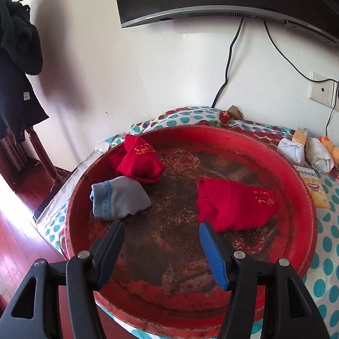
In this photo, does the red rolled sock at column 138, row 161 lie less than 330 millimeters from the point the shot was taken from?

Yep

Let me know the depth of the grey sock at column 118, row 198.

Its depth is about 180 millimeters.

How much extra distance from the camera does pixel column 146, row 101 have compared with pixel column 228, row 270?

Something like 483 millimeters.

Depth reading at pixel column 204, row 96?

That's 457 millimeters.

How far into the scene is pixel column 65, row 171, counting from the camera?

It's 1267 millimeters away.

